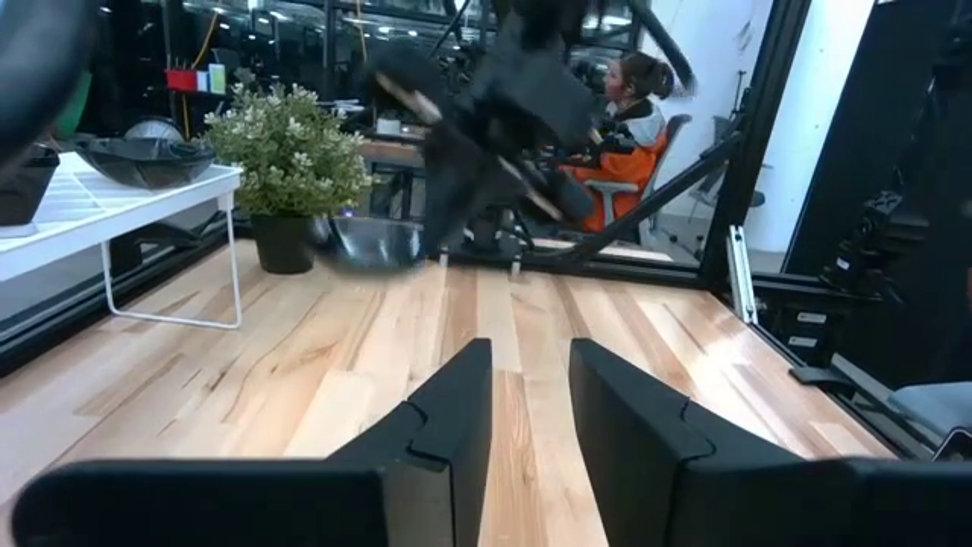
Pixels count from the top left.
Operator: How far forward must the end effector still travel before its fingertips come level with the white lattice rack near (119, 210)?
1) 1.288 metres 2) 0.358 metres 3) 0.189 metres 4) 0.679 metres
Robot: 3
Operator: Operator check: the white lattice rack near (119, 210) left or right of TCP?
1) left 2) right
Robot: 1
